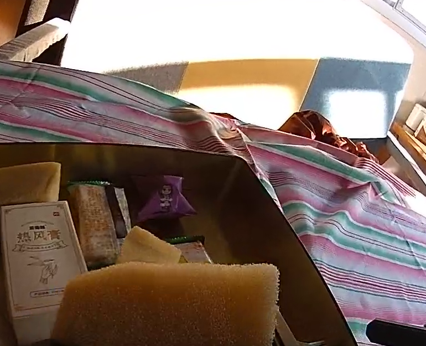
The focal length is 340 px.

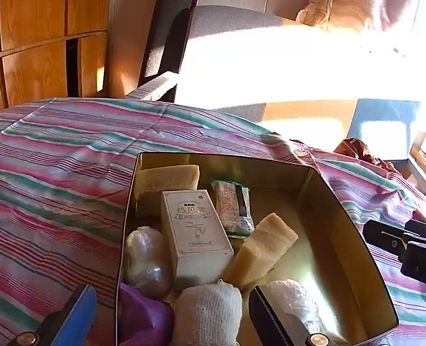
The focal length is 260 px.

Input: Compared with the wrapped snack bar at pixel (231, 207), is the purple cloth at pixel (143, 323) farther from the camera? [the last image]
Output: No.
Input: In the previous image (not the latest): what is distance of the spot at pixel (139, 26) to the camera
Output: 92.7 cm.
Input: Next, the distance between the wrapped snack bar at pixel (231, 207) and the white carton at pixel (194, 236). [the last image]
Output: 9.8 cm.
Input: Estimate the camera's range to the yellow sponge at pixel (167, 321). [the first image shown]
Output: 7.7 cm.
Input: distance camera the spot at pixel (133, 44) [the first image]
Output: 94.2 cm.
